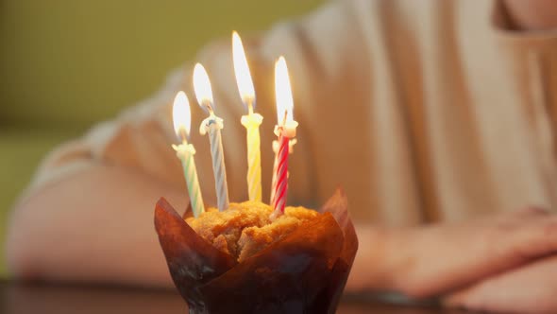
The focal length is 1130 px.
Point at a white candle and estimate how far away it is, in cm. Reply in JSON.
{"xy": [214, 133], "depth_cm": 47.2}
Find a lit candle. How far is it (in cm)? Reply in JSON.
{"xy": [249, 120], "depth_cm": 47.5}
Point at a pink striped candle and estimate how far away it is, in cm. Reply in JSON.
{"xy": [282, 134], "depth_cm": 47.9}
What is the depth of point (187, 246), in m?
0.462
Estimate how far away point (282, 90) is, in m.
0.499
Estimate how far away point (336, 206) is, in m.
0.509
